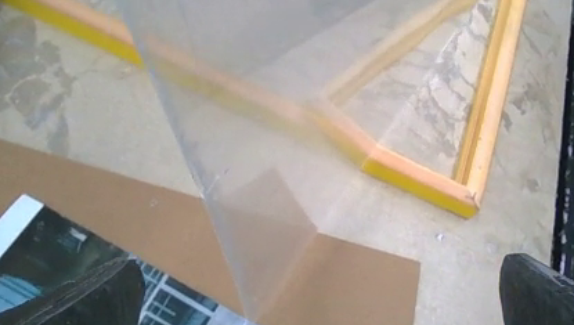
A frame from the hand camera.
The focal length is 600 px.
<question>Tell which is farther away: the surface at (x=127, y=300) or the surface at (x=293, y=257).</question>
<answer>The surface at (x=293, y=257).</answer>
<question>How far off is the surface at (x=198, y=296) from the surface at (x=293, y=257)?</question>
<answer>3 inches.</answer>
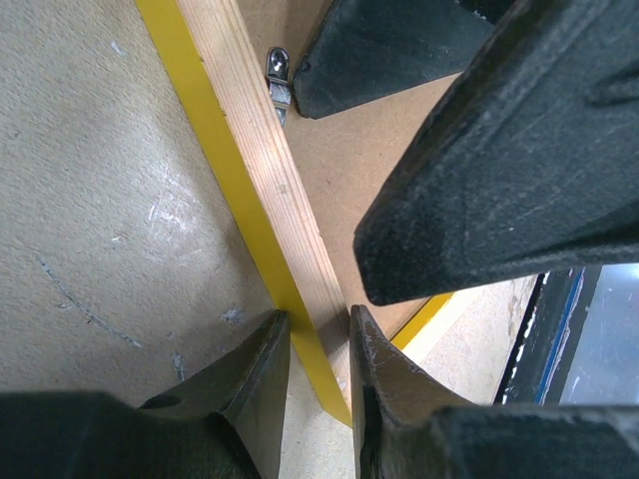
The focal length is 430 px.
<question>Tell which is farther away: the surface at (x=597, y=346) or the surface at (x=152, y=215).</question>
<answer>The surface at (x=597, y=346).</answer>
